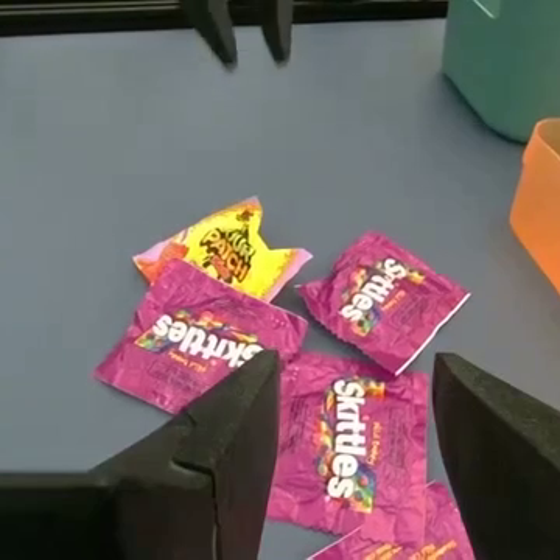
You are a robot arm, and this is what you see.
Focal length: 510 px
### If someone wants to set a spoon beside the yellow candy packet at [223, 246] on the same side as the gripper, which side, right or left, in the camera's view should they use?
right

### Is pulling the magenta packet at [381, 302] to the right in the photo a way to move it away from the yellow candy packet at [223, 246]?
yes

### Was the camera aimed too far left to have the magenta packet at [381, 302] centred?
yes

